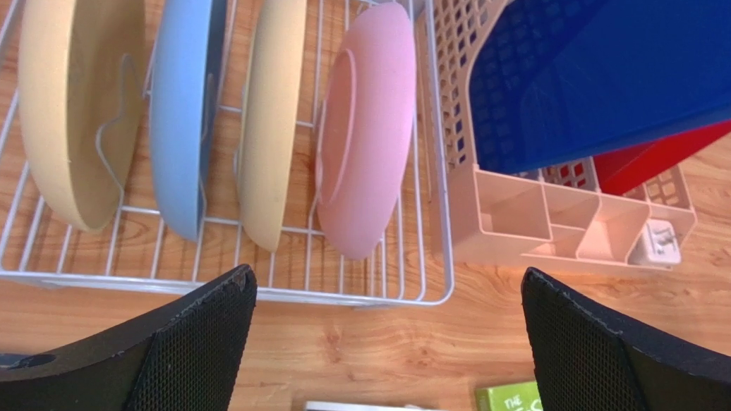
i need the depth for point (542, 376)
I need it in cm. No need to be exact. Maybe 12 centimeters.
Is point (276, 37) further away from the camera than point (220, 226)? (Y/N) N
Would point (406, 122) be farther from the viewpoint than point (11, 220)? (Y/N) N
